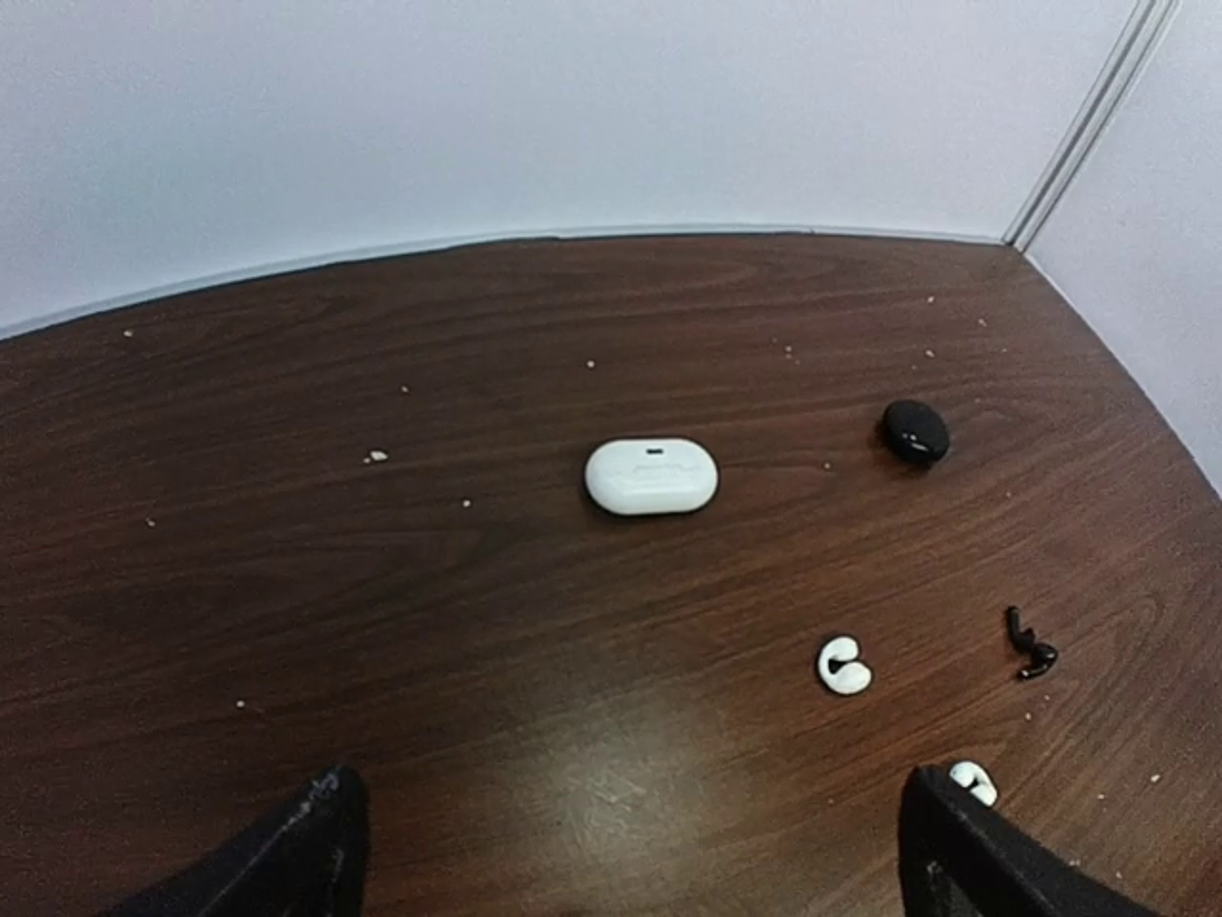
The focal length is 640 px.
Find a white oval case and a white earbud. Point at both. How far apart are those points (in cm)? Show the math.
White oval case: pixel (634, 476), depth ≈ 31.0 cm
White earbud: pixel (846, 677), depth ≈ 28.2 cm
Gap in the image plane ≈ 13.8 cm
Depth gap = 31.0 − 28.2 = 2.8 cm
Total distance = √(gap in the image plane² + depth gap²) = √(13.8² + 2.8²) = 14.1 cm
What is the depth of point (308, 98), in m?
0.319
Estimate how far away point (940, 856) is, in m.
0.076
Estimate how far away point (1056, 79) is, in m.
0.499
